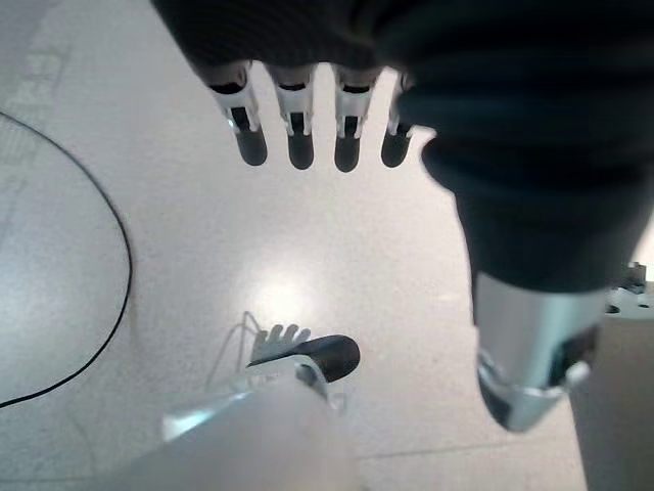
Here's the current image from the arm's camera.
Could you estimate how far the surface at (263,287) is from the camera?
about 563 millimeters
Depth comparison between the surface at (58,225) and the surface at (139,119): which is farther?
the surface at (139,119)
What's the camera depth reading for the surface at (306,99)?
about 149 millimeters
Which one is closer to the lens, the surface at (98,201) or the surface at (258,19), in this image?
the surface at (258,19)
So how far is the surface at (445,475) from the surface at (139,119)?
about 864 millimeters
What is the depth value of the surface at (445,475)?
about 527 millimeters
